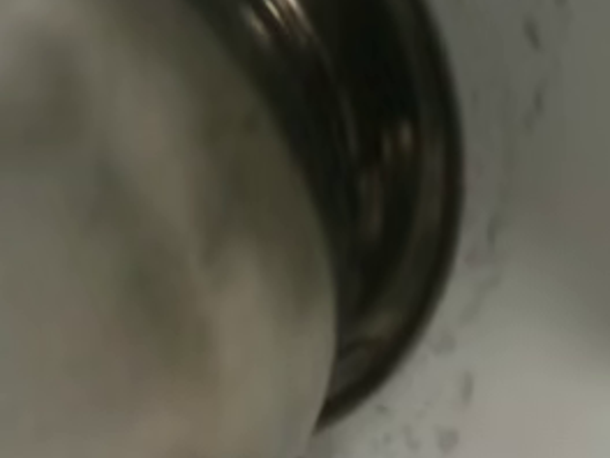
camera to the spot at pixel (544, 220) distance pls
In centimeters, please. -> 15.6 cm
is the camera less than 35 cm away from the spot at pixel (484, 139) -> Yes
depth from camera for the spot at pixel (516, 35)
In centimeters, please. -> 14.6 cm
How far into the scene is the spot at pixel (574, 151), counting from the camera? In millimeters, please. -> 150 mm
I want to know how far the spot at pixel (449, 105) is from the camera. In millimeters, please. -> 153 mm
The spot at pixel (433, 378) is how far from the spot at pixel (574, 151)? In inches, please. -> 1.5 in
